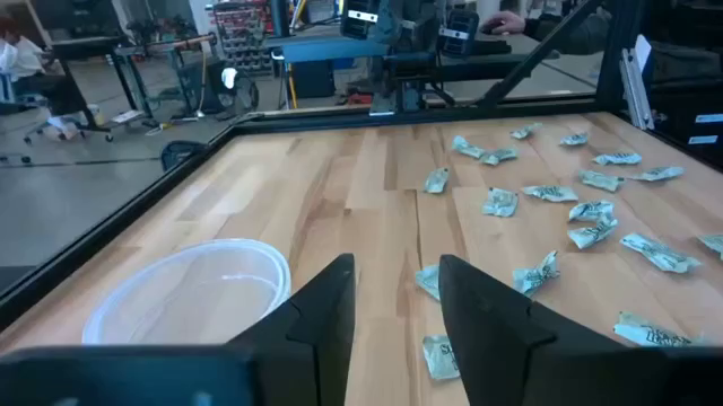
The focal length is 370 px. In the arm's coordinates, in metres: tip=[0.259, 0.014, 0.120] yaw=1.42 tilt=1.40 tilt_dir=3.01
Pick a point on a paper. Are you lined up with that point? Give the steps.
Paper: at (669, 259)
Going straight down, the gripper lands: below the image
Error right in the image ≈ 0.194 m
Error up in the image ≈ 0.114 m
Image right, in the arm's axes = (cos(yaw), sin(yaw)) = (cos(1.42), sin(1.42)) = (0.150, 0.989)
Image up, in the arm's axes = (-sin(yaw), cos(yaw)) = (-0.989, 0.150)
Move = error right · image right + error up · image up = 0.194 · (0.150, 0.989) + 0.114 · (-0.989, 0.150) = (-0.084, 0.209) m
Goal = tip + move = (0.259, 0.014) + (-0.084, 0.209) = (0.175, 0.223) m
Distance to move = √((-0.084)² + 0.209²) = 0.225 m
Lined up (within 0.02 m)? 0.225 ≥ 0.02, so no
